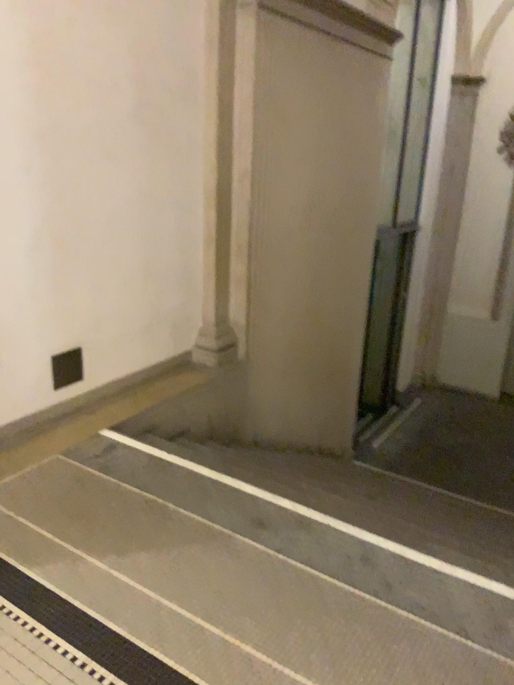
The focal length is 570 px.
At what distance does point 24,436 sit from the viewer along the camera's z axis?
310cm

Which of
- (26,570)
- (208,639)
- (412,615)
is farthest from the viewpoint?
(26,570)

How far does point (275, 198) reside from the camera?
14.0ft

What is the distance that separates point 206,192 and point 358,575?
271 centimetres

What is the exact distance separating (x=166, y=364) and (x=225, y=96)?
1.85m

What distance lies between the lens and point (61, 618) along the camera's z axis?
75.0 inches

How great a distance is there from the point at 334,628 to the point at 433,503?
7.71 ft

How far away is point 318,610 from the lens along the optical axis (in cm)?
198

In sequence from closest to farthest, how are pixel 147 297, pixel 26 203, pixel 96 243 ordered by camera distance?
pixel 26 203 < pixel 96 243 < pixel 147 297

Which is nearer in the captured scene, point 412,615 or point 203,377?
point 412,615

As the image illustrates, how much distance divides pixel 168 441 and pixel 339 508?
1214 millimetres

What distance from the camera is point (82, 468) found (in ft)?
9.09

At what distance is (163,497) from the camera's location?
101 inches

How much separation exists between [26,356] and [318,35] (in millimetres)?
3148

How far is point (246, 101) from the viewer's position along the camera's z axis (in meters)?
3.77

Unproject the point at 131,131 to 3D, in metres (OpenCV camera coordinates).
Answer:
(-0.73, -1.21, 3.31)

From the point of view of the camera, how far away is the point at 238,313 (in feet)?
13.9

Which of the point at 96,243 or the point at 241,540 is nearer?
the point at 241,540

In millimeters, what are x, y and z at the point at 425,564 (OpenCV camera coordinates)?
(651, 871, 2225)

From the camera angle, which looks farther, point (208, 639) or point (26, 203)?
point (26, 203)

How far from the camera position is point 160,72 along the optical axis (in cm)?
341

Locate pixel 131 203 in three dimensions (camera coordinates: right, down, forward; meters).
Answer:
(-0.76, -0.82, 3.43)

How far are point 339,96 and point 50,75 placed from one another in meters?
2.74
